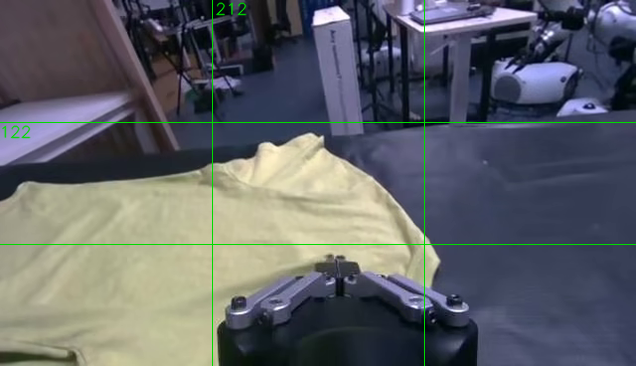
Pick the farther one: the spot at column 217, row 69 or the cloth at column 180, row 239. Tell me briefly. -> The spot at column 217, row 69 is deeper.
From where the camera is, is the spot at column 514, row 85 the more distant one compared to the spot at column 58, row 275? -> yep
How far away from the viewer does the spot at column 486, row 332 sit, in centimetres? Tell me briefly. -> Depth: 20.5 cm.
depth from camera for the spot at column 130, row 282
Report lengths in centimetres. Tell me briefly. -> Roughly 29.0 cm from the viewpoint.
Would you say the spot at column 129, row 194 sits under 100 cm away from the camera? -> yep
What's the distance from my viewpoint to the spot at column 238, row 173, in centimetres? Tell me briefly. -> Somewhere near 42.3 cm.
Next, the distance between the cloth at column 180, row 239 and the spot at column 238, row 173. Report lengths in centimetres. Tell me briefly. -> Around 12.2 cm.
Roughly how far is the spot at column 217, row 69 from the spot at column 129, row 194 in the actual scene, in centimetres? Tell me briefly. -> 421.0 cm or so.
